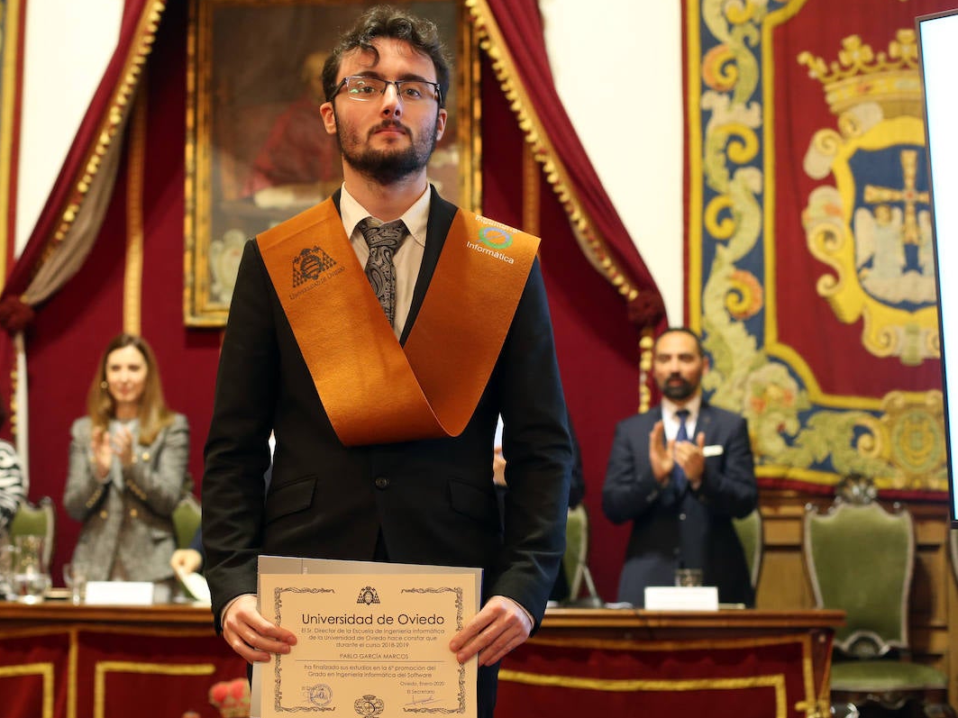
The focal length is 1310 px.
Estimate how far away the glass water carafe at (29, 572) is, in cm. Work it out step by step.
Edge pixels: (32, 534), (31, 603)
Real size ≈ 22.1 cm
Size in the image = √((32 - 31)² + (603 - 534)²) = 69 px
Distance from the camera = focal length · real size / size in the image = 1310 · 22.1 / 69 = 419.6 cm
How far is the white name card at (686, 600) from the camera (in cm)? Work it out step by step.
Edge pixels: (644, 598), (718, 598)
Real size ≈ 21.4 cm
Size in the image = 718 - 644 = 74 px
Distance from the camera = focal length · real size / size in the image = 1310 · 21.4 / 74 = 378.8 cm
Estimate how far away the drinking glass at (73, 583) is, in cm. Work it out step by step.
Edge pixels: (69, 563), (81, 603)
Real size ≈ 13.1 cm
Size in the image = √((81 - 69)² + (603 - 563)²) = 42 px
Distance from the camera = focal length · real size / size in the image = 1310 · 13.1 / 42 = 408.6 cm
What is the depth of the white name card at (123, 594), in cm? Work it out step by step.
Edge pixels: (84, 593), (154, 593)
Real size ≈ 21.1 cm
Size in the image = 154 - 84 = 70 px
Distance from the camera = focal length · real size / size in the image = 1310 · 21.1 / 70 = 394.9 cm
